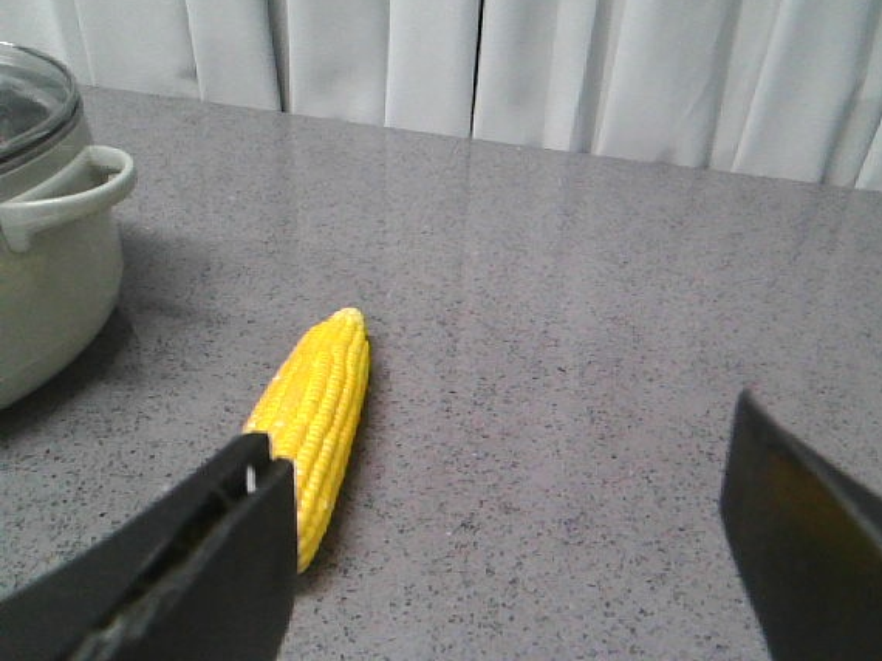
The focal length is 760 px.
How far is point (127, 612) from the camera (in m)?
0.071
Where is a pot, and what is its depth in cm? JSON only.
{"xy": [64, 181], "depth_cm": 37.4}
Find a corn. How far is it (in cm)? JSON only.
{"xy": [307, 412], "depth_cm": 35.4}
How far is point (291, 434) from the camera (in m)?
0.340
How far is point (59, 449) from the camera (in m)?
0.382
